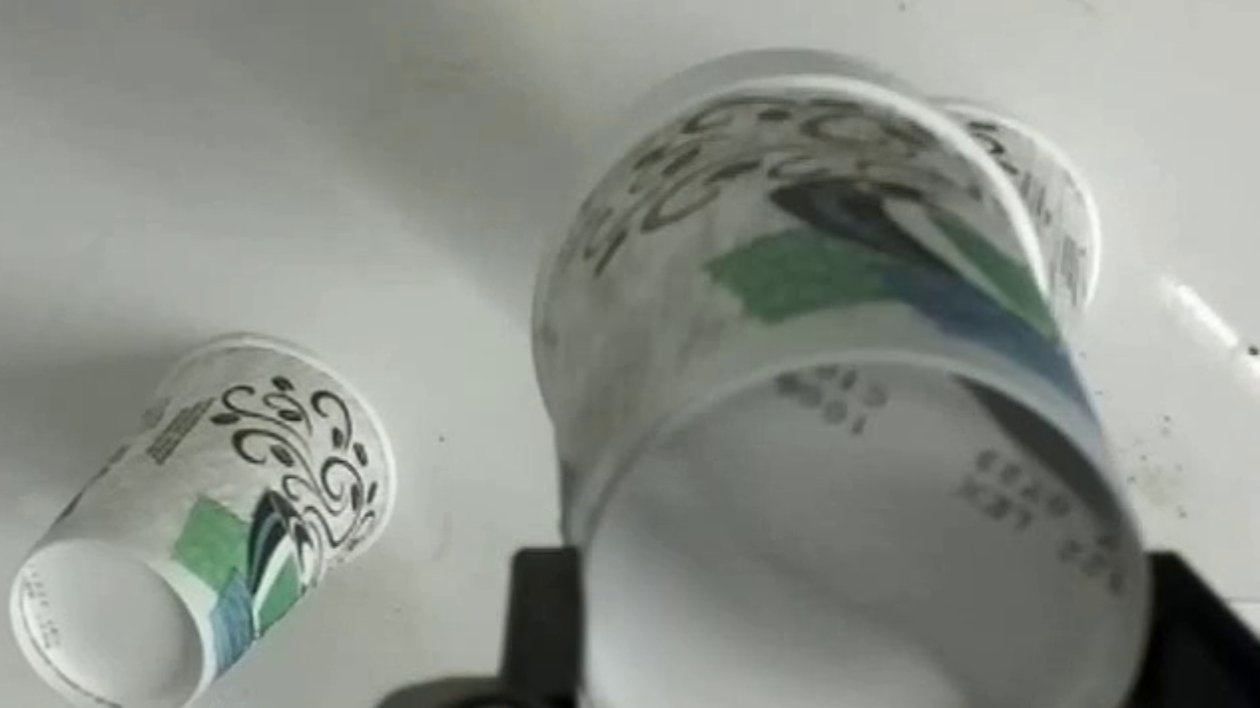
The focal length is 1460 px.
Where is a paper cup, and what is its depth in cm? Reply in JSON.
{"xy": [228, 509], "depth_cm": 41.3}
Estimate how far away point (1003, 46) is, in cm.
38.9
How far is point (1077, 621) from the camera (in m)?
0.161
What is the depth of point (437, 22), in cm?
41.8
